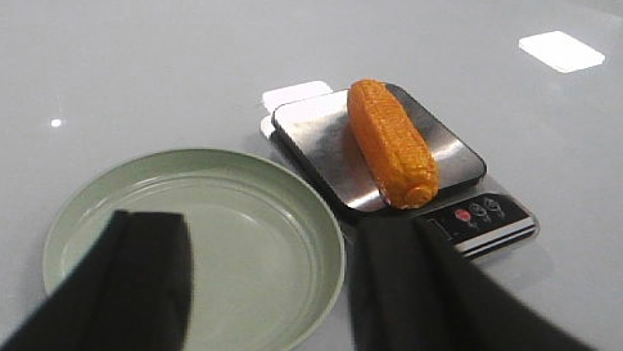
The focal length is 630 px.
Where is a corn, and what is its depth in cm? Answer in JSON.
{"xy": [398, 157], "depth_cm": 44.2}
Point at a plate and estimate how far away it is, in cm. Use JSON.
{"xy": [267, 239], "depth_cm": 45.9}
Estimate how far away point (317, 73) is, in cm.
66.5
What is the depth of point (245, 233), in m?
0.462
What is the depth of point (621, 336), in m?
0.427
